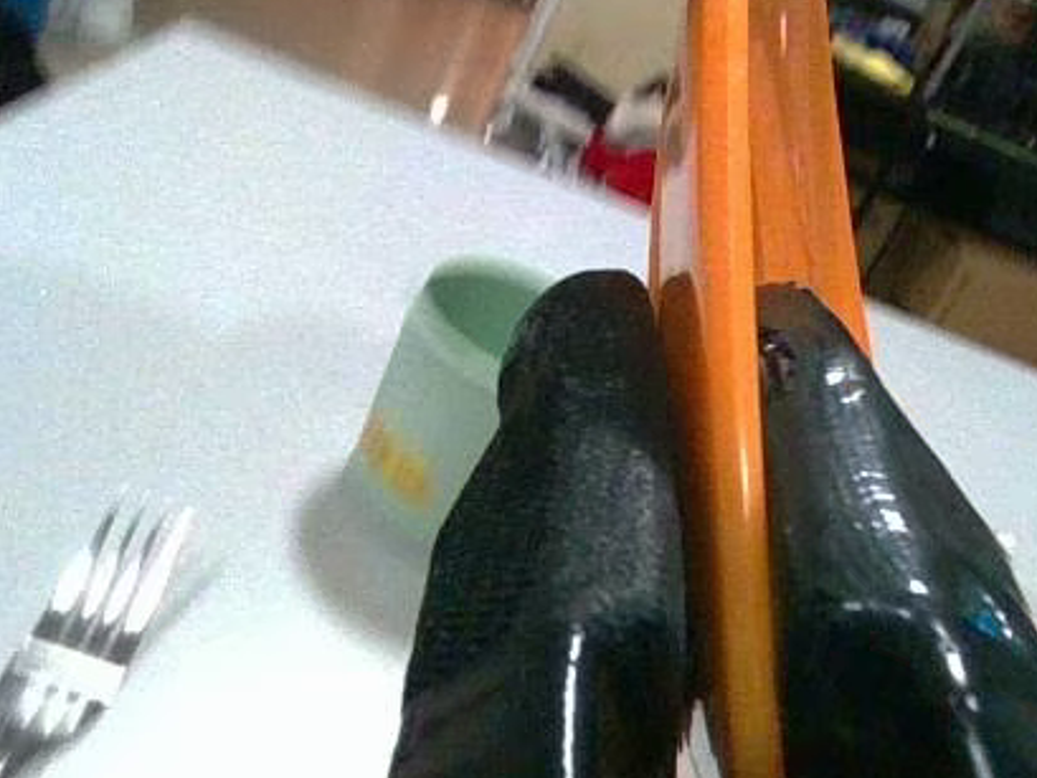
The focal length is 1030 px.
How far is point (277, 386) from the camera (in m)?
0.411
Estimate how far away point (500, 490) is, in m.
0.064
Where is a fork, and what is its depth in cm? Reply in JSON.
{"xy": [51, 652], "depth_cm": 26.9}
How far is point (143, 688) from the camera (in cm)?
27.4
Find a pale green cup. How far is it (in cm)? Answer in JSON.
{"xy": [437, 421], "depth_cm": 32.5}
